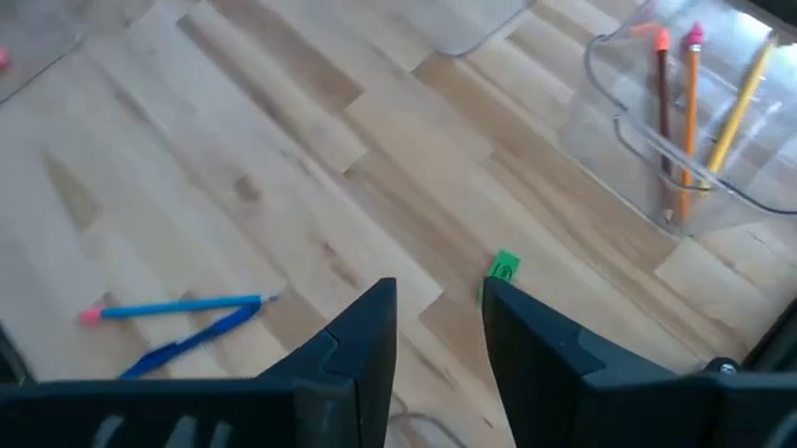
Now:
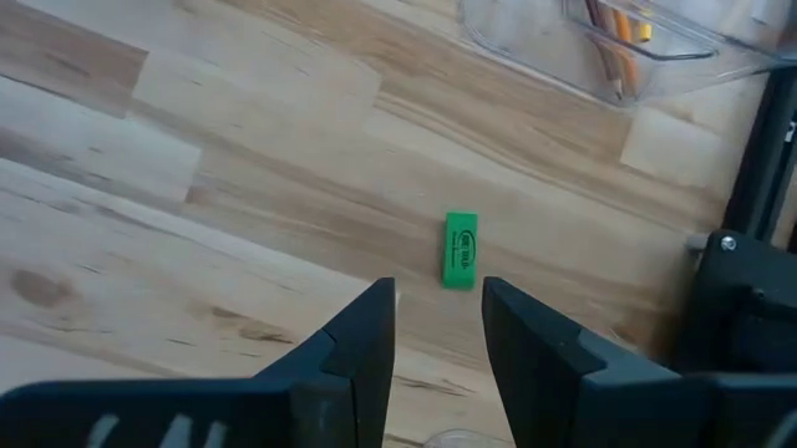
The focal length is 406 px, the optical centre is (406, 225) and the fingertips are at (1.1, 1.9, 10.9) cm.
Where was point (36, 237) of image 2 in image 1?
[260, 162]
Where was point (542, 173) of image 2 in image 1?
[583, 254]
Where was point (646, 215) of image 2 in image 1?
[663, 323]
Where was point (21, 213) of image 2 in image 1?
[260, 146]
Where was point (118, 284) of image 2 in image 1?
[283, 205]
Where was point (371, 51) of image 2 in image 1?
[493, 133]
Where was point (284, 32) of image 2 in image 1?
[446, 105]
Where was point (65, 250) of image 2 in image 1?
[269, 175]
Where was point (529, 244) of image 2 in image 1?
[553, 300]
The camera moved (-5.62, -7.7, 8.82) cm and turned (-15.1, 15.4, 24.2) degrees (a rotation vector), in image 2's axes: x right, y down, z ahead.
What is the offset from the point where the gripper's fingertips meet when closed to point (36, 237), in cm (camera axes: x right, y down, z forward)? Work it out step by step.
Match in image 1: (260, 162)
Lens distortion: small
With the camera's turn undone = (260, 162) rotated by (15.1, -15.4, -24.2) degrees = (65, 138)
Shift in y = 138 − 237 = -99 px
Pixels from centre = 138 − 225 = -87 px
Depth = (focal length × move down − pixels from centre × move ahead) / shift = (406 × (-7.7) − (-87) × 8.82) / (-99) = (-3126.2 − (-767.34)) / (-99) = -2358.86 / (-99) = 23.8 cm
Right of the camera ≈ -22.0 cm
Down from the camera ≈ 0.7 cm
Offset = (right, down, depth) − fingertips = (-22.0, 0.7, 23.8) − (1.1, 1.9, 10.9) = (-23.1, -1.2, 12.9) cm
Between the fingers? no
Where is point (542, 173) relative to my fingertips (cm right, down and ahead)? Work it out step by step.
Match in image 1: (583, 254)
Lens distortion: small
With the camera's turn undone = (583, 254) rotated by (15.1, -15.4, -24.2) degrees = (445, 100)
Shift in x = 445 − 542 = -97 px
Pixels from centre = 445 − 406 = 39 px
Depth = (focal length × move right − pixels from centre × move ahead) / shift = (406 × (-5.62) − 39 × 8.82) / (-97) = (-2281.72 − 343.98) / (-97) = -2625.7 / (-97) = 27.1 cm
Right of the camera = (x − centre x) × depth / focal length = (542 − 406) × 27.1 / 406 = 9.1 cm
Down from the camera = (y − centre y) × depth / focal length = (173 − 225) × 27.1 / 406 = -3.5 cm
Offset = (right, down, depth) − fingertips = (9.1, -3.5, 27.1) − (1.1, 1.9, 10.9) = (8.0, -5.4, 16.2) cm
Between the fingers? no
